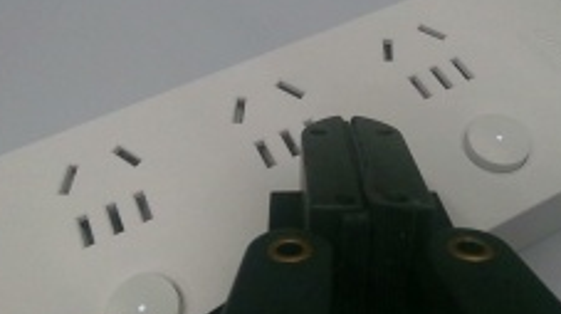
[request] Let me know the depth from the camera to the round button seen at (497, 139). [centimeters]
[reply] about 12.3 centimeters
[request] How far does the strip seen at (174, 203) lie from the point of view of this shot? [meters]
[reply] about 0.117 meters
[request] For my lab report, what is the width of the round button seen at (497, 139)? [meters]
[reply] about 0.014 meters
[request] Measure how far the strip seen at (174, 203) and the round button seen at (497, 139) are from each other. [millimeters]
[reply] about 74 millimeters
